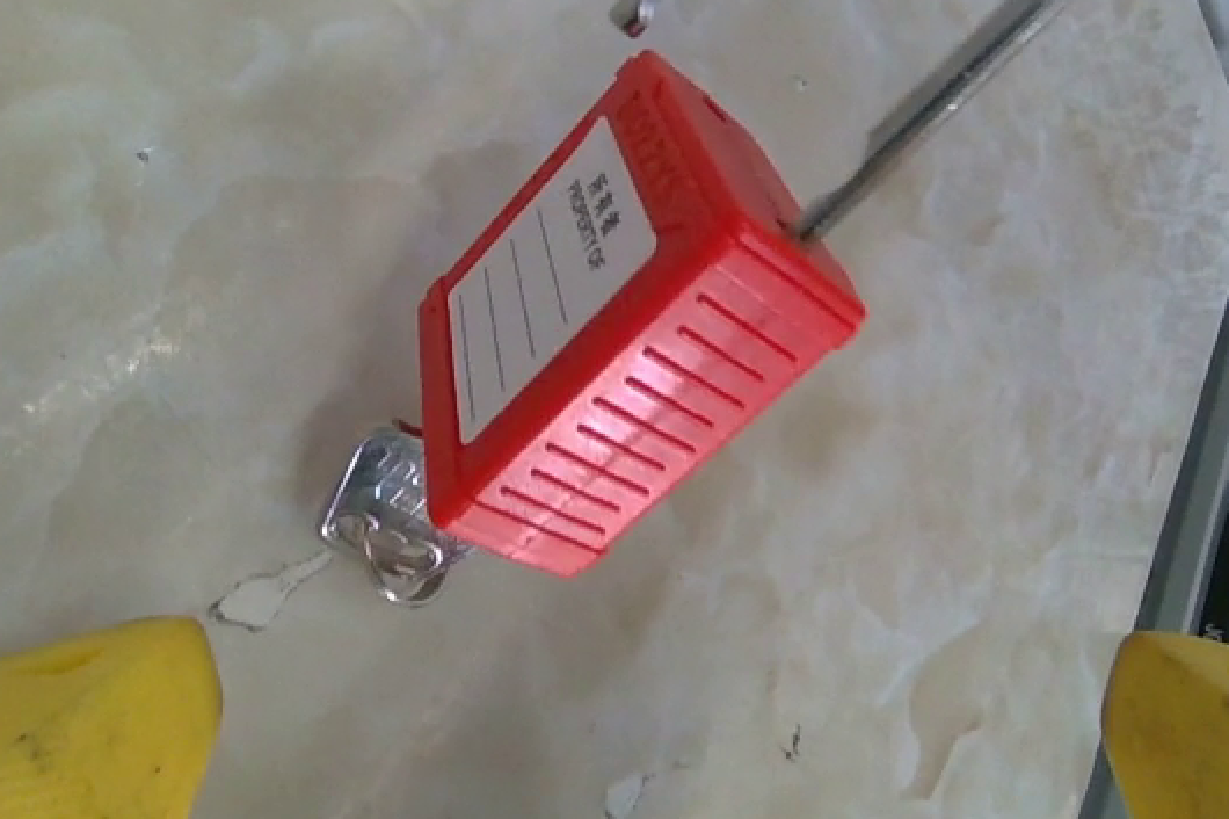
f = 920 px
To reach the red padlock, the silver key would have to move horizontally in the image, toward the right.
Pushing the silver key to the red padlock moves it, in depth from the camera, closer
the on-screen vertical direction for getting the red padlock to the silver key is down
